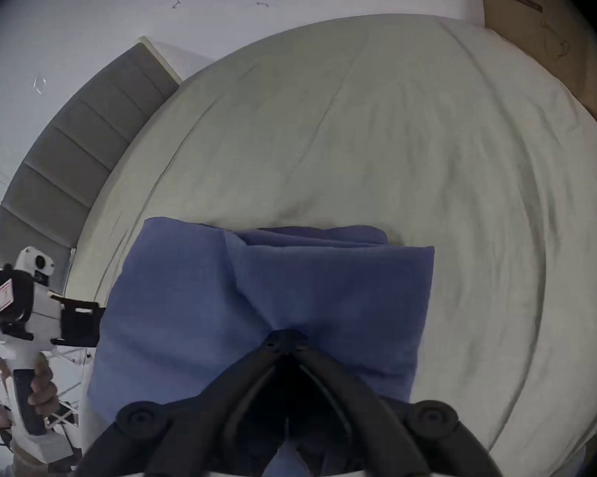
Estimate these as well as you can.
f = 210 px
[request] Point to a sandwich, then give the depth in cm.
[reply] Not found
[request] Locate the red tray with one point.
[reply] Red tray not found
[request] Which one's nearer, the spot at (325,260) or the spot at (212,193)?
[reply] spot at (325,260)
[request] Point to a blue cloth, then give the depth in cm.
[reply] (276,289), 12.6 cm
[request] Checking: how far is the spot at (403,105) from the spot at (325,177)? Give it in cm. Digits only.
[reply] 13.1
